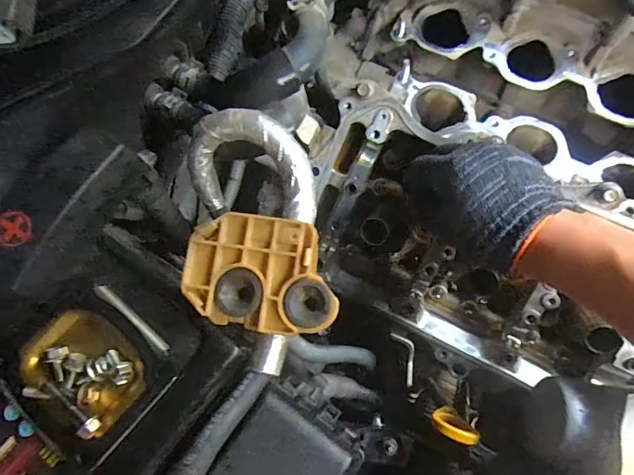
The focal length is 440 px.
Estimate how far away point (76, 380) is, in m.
0.225
